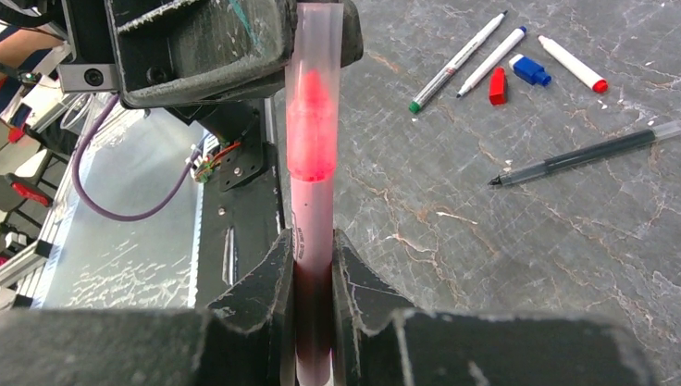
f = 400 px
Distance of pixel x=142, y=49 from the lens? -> 12.7 centimetres
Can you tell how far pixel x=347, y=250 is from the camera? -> 11.9 centimetres
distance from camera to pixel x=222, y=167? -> 51.0 centimetres
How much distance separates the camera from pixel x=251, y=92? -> 12.5 centimetres
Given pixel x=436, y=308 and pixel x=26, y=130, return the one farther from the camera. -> pixel x=26, y=130
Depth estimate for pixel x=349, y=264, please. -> 10.7 centimetres
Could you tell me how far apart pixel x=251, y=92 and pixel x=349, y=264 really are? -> 6.2 centimetres
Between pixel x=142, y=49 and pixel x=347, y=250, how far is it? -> 9.3 centimetres
